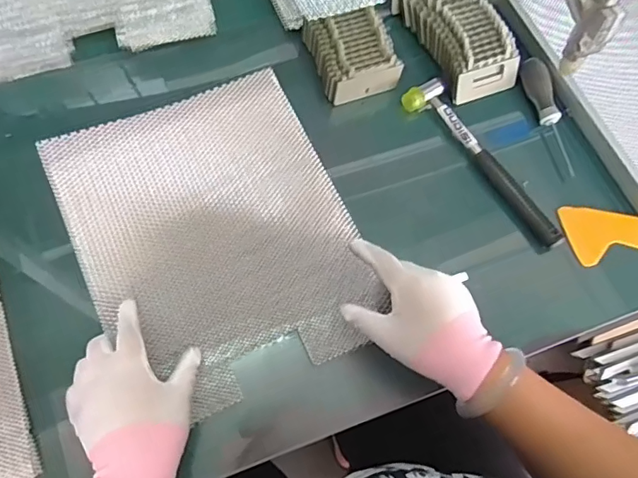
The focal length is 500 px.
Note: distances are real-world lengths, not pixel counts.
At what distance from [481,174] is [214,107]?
0.320 metres

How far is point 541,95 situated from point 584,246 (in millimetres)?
197

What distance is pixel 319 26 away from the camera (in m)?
0.596

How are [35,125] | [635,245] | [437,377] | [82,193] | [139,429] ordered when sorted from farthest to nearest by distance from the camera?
[35,125] → [635,245] → [82,193] → [437,377] → [139,429]

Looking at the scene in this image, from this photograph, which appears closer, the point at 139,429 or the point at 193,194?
the point at 139,429

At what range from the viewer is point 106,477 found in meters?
0.374

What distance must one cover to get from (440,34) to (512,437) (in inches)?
18.19

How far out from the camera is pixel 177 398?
415 millimetres

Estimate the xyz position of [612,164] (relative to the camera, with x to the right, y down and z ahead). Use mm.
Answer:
(345, -89, 618)

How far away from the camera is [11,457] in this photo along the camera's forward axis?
0.404 metres

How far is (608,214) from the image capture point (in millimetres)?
590

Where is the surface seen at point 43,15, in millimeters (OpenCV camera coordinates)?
(-312, -254, 537)

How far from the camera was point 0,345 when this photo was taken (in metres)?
0.433

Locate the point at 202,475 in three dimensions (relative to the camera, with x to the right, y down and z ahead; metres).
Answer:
(-0.123, 0.249, 0.515)

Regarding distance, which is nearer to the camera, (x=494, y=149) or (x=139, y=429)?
(x=139, y=429)

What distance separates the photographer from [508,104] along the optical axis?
0.667 m

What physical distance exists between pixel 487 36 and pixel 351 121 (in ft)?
0.622

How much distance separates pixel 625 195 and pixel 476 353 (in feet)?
1.051

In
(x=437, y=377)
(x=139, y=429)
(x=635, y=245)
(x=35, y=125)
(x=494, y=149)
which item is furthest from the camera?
(x=35, y=125)

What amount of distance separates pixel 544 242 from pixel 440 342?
213 mm

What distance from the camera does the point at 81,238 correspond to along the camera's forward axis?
47.3 centimetres

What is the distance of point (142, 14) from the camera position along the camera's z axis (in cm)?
56.8

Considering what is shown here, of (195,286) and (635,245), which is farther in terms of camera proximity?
(635,245)
